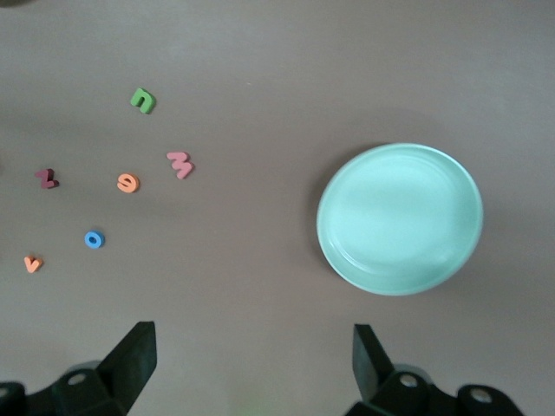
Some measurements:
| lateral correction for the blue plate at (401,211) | right |
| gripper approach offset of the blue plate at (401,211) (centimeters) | 27 |
